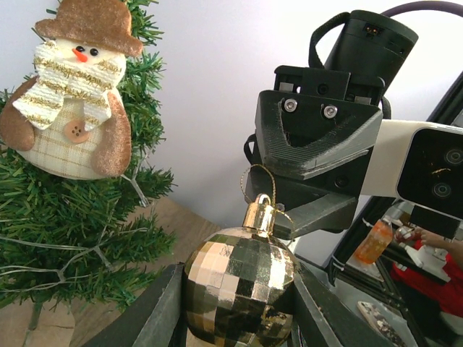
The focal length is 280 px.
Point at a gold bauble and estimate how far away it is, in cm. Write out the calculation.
Pixel: (239, 288)
Endpoints: (184, 270), (294, 270)
Size in the image = 294 - 184 = 110 px
True size: about 3.2 cm
Distance from the camera = focal length * true size / size in the image = 280 * 3.2 / 110 = 8.1 cm
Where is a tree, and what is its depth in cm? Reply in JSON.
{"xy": [69, 245], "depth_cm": 27.3}
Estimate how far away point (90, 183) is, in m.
0.22
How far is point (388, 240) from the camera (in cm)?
103.0
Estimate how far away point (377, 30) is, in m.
0.18
